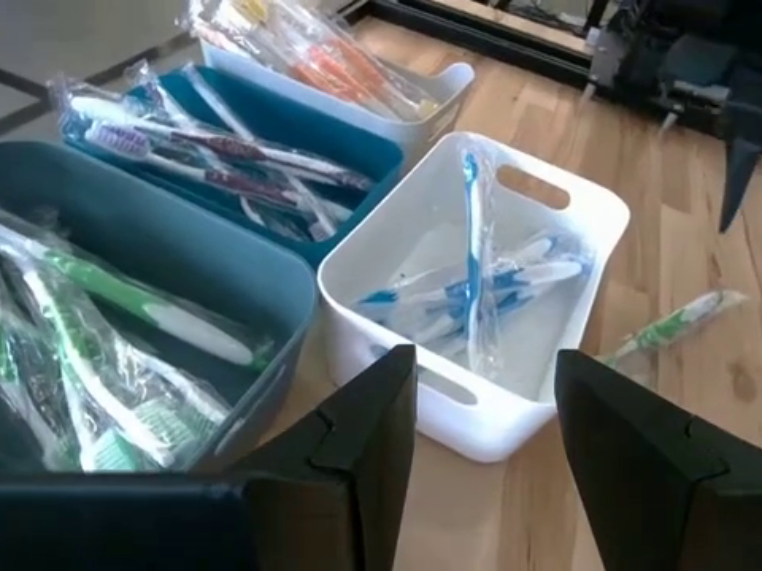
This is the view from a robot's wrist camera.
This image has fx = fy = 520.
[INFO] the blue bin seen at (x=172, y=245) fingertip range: 9.5 in.
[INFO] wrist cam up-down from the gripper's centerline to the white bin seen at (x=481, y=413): 3.4 in down.
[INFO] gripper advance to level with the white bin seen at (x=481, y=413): 4.7 in.
